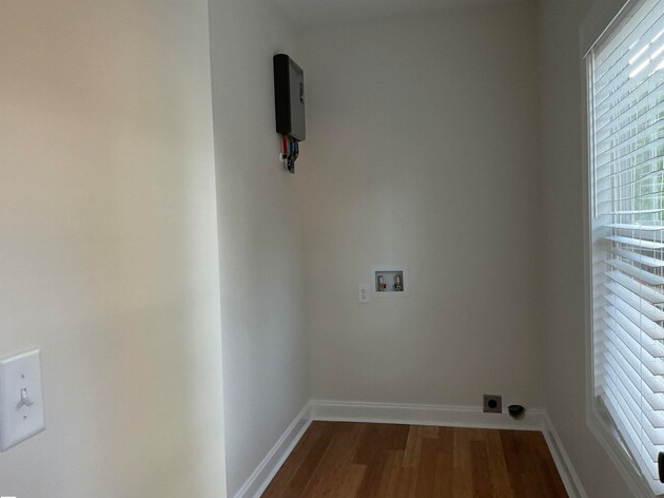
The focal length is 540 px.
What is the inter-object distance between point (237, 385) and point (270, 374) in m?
0.43

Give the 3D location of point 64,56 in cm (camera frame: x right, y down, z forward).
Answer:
(-39, -28, 79)

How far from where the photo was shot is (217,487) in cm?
125

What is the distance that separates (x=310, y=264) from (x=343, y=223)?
0.32 meters

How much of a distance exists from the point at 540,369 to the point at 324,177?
5.39 ft

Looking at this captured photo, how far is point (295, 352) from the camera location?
3056 millimetres

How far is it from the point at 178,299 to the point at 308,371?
2.28 meters

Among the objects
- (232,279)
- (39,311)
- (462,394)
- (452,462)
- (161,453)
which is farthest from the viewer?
(462,394)

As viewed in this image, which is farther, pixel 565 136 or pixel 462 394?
pixel 462 394

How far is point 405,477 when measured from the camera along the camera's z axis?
2501 millimetres

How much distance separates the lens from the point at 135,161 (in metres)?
0.96

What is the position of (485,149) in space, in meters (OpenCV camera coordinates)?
(0.85, -0.55, 3.02)

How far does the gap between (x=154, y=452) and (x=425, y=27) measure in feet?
9.03

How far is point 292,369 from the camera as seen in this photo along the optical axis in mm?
2991

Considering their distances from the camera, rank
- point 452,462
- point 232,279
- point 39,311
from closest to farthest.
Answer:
point 39,311
point 232,279
point 452,462

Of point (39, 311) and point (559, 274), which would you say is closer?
point (39, 311)

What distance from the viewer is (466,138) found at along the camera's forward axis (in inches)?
120

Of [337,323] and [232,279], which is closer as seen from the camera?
[232,279]

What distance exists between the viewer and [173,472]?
107 centimetres

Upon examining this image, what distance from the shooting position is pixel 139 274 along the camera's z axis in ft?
3.19

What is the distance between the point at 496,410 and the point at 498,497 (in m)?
0.80

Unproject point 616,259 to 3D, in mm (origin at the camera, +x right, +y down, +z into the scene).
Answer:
(901, 32, 1717)

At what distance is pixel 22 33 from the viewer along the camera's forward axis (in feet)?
2.32
